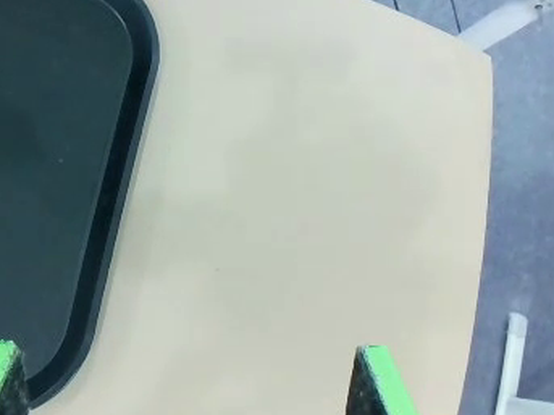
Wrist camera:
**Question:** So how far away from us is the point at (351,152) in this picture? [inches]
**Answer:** 14.8 inches.

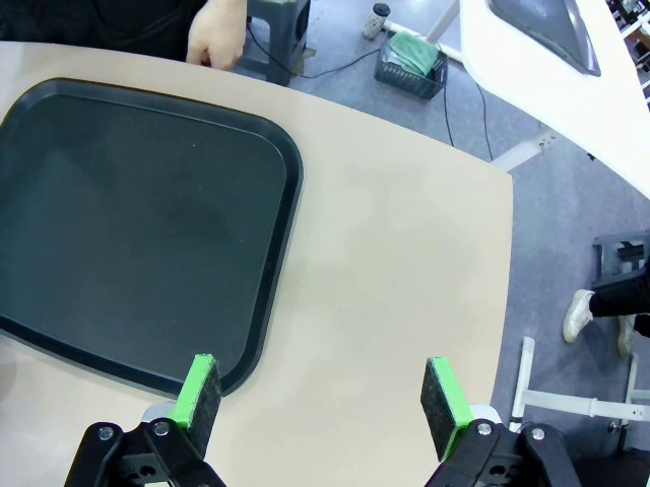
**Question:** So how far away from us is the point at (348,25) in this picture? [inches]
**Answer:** 55.1 inches.

